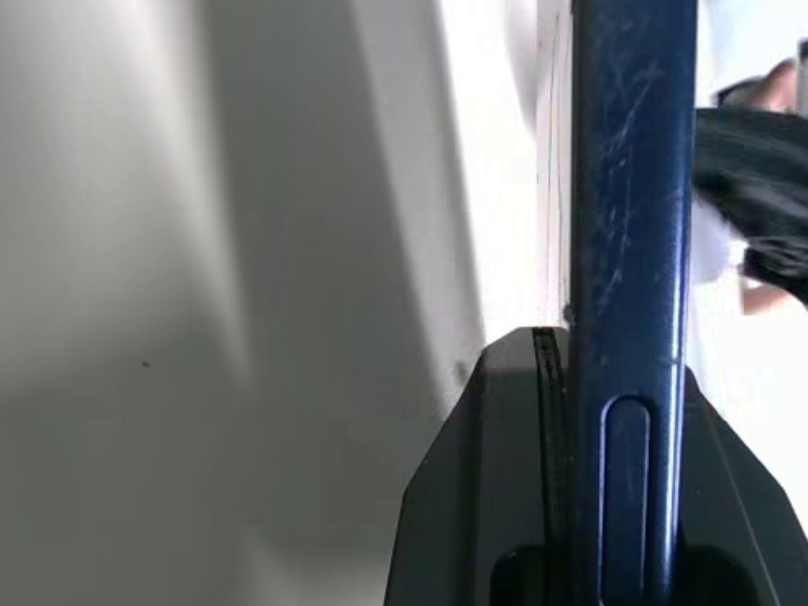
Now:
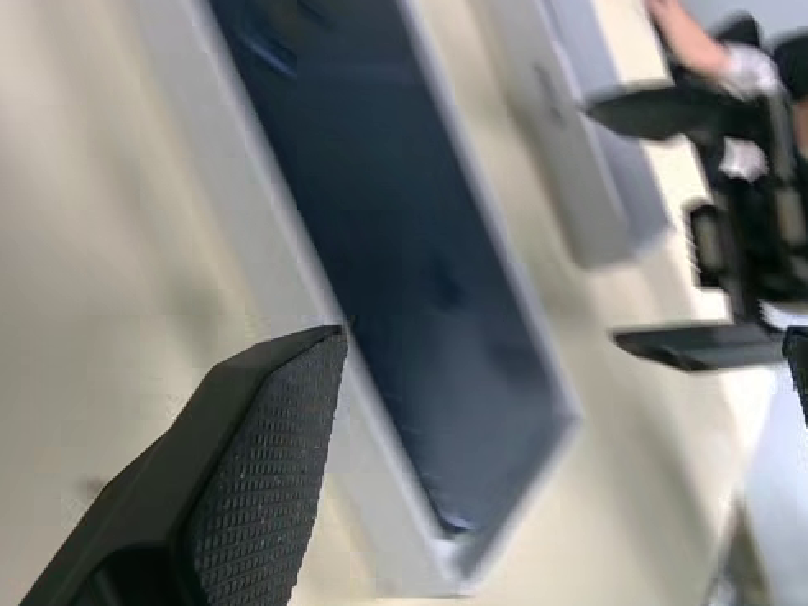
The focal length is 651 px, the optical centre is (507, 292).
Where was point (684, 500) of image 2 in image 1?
hidden
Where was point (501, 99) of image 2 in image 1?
hidden
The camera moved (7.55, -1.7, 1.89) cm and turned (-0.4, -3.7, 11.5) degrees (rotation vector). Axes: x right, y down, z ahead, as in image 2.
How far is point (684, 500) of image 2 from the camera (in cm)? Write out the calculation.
Match in image 1: hidden, so can't triangulate
Depth ≈ 34.8 cm
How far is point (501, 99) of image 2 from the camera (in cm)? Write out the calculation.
Match in image 1: hidden, so can't triangulate
Depth ≈ 30.7 cm
